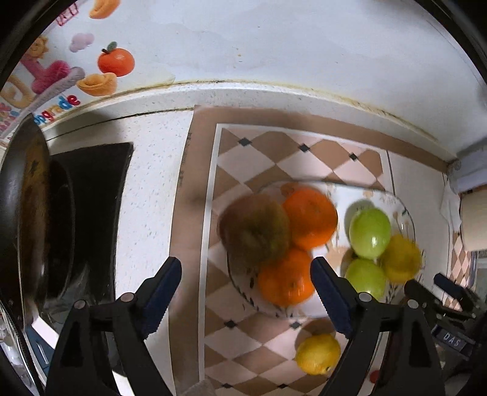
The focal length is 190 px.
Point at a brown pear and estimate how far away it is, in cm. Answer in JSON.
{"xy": [254, 231], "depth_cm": 13.7}
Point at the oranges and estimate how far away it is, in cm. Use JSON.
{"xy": [310, 217], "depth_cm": 16.6}
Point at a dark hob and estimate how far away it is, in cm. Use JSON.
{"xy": [97, 207], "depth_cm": 21.8}
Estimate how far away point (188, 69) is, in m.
0.19
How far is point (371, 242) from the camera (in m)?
0.17
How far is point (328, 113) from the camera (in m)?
0.24
